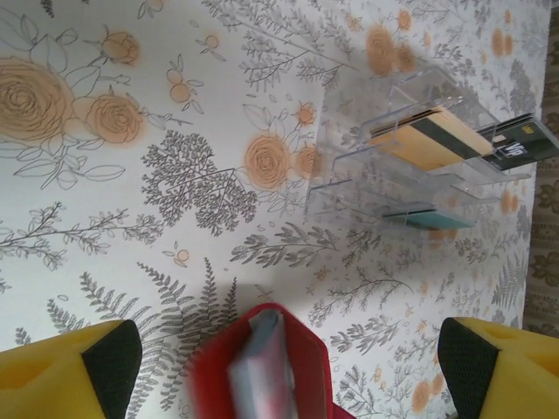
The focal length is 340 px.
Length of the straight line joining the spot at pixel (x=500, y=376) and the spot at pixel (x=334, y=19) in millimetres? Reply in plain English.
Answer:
That's roughly 293 mm.
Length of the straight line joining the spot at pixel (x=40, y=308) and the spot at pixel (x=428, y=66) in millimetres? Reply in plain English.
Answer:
That's roughly 403 mm.
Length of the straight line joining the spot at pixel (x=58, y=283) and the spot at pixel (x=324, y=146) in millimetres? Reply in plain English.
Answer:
That's roughly 211 mm.
